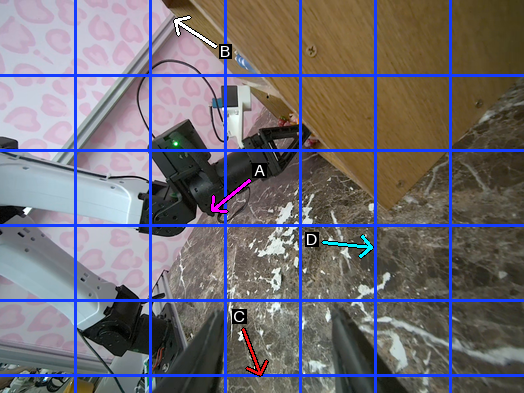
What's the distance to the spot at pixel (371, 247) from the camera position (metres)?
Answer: 0.224 m
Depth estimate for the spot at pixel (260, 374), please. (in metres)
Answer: 0.259 m
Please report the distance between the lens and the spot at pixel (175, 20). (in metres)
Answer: 0.736 m
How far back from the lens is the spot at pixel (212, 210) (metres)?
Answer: 0.372 m
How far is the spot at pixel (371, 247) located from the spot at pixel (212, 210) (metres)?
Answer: 0.249 m
